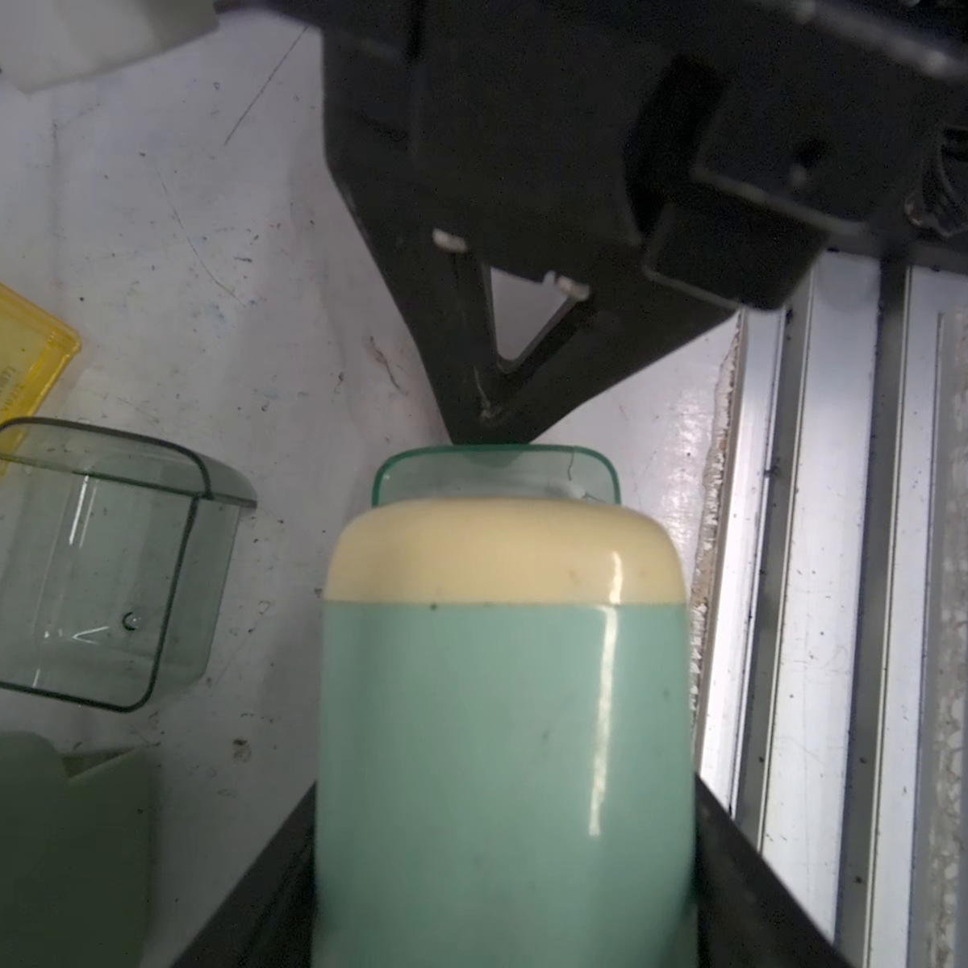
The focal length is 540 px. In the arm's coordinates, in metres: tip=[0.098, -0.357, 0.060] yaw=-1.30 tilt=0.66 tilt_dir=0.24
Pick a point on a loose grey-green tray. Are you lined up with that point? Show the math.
Loose grey-green tray: at (85, 571)
Spot straight below the gripper: (485, 793)
Error right in the picture ~ -0.106 m
Error up in the picture ~ 0.039 m
Picture right, in the arm's axes = (cos(yaw), sin(yaw)) = (cos(-1.30), sin(-1.30)) = (0.267, -0.964)
Picture up, in the arm's axes = (-sin(yaw), cos(yaw)) = (0.964, 0.267)
Move = error right * picture right + error up * picture up = -0.106 * (0.267, -0.964) + 0.039 * (0.964, 0.267) = (0.009, 0.113) m
New position = tip + move = (0.098, -0.357) + (0.009, 0.113) = (0.107, -0.244) m
Length of the move = sqrt(0.009**2 + 0.113**2) = 0.113 m
Lined up (within 0.02 m)? 0.113 >= 0.02, so no
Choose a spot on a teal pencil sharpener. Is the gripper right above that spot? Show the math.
Teal pencil sharpener: at (504, 714)
Spot straight below the gripper: (485, 793)
Error right in the picture ~ 0.001 m
Error up in the picture ~ 0.019 m
Picture right, in the arm's axes = (cos(yaw), sin(yaw)) = (cos(-1.30), sin(-1.30)) = (0.267, -0.964)
Picture up, in the arm's axes = (-sin(yaw), cos(yaw)) = (0.964, 0.267)
Move = error right * picture right + error up * picture up = 0.001 * (0.267, -0.964) + 0.019 * (0.964, 0.267) = (0.019, 0.004) m
New position = tip + move = (0.098, -0.357) + (0.019, 0.004) = (0.117, -0.353) m
Length of the move = sqrt(0.019**2 + 0.004**2) = 0.019 m
Lined up (within 0.02 m)? 0.019 < 0.02, so yes
